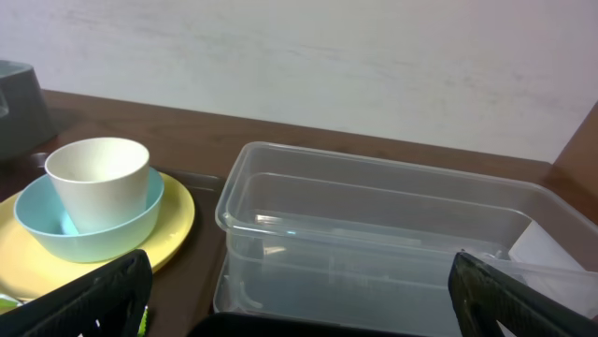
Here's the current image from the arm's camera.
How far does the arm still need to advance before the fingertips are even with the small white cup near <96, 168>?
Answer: The remaining forward travel before the fingers are even with the small white cup near <96, 168> is 18 cm.
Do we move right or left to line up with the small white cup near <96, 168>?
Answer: From the hand's current position, the small white cup near <96, 168> is to the left.
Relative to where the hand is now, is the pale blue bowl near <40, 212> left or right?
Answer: To reach the pale blue bowl near <40, 212>, the hand has to go left.
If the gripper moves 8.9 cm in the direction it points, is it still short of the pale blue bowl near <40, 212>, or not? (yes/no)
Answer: yes
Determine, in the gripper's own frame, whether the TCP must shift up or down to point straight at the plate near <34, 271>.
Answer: In the gripper's own frame, the vertical direction toward the plate near <34, 271> is down.
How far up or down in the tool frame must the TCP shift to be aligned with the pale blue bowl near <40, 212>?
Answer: For the arm to point straight at the pale blue bowl near <40, 212>, its up/down shift in the gripper's frame is 8 cm down.
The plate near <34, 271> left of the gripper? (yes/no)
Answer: yes
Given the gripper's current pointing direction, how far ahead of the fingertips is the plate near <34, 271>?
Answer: Only counting the approach direction, the plate near <34, 271> is forward of the fingertip plane by 12 cm.
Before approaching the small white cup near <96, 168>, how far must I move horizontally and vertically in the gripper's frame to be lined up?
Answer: The in-plane displacement from the gripper axis to the small white cup near <96, 168> amounts to 19 cm left and 5 cm down.
